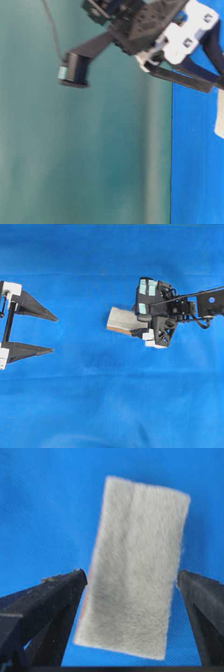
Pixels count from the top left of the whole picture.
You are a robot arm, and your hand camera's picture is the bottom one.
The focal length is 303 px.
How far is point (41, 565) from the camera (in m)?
0.216
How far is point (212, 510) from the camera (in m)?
0.227
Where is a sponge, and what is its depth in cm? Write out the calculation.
Location: (134, 568)
Edges: (118, 651), (150, 485)
Size in pixels = √((150 − 118)² + (651 − 485)²) = 169 px
Physical size ≈ 10.8 cm
Depth = focal length × physical size ÷ size in pixels = 303 × 10.8 ÷ 169 = 19.4 cm
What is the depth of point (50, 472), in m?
0.225
